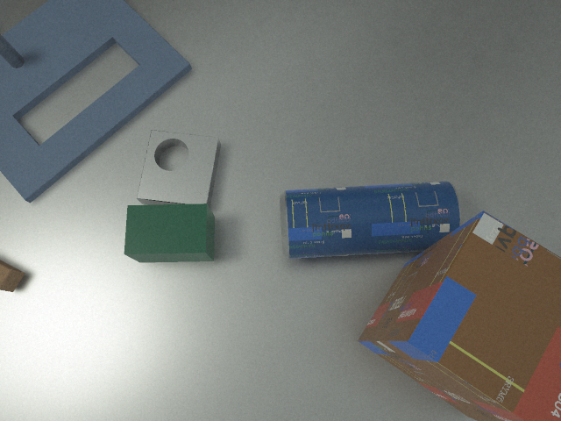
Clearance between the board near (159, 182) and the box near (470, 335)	15.8 cm
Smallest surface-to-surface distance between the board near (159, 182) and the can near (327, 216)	5.9 cm
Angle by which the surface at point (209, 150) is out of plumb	90°
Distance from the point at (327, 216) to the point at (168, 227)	11.9 cm
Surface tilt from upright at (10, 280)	1°
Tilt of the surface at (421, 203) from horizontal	7°
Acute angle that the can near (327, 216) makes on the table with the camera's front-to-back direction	89°
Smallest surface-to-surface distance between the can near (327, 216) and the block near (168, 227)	5.5 cm
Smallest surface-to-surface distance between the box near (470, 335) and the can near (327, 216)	0.5 cm
